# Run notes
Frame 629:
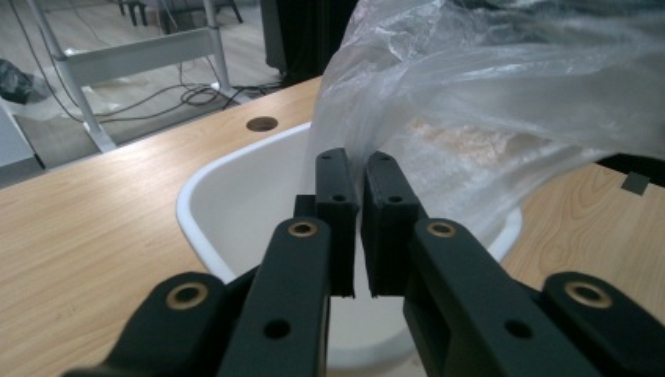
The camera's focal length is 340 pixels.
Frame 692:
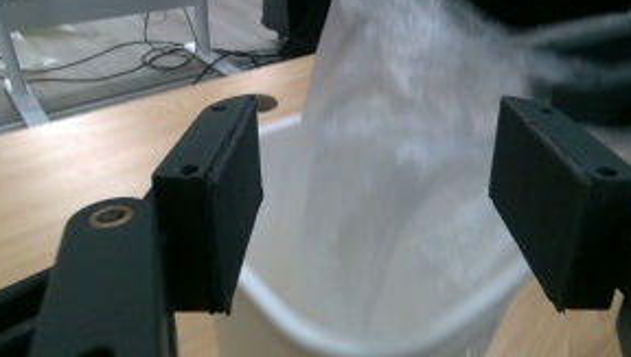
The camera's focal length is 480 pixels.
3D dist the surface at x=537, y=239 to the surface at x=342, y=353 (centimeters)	7
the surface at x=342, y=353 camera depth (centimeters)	13
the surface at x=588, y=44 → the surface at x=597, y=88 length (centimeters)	3
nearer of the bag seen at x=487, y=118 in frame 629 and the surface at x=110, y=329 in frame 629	bag seen at x=487, y=118 in frame 629
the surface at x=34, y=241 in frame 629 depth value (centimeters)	34
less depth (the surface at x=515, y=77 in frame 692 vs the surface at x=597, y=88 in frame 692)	surface at x=597, y=88 in frame 692
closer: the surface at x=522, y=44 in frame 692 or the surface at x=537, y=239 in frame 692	surface at x=537, y=239 in frame 692
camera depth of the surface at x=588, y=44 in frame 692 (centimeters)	15
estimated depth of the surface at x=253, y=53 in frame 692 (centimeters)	214
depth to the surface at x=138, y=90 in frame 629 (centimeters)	210
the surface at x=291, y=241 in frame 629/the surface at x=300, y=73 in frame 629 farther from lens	surface at x=300, y=73 in frame 629
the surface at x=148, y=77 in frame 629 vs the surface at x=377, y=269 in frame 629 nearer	surface at x=377, y=269 in frame 629
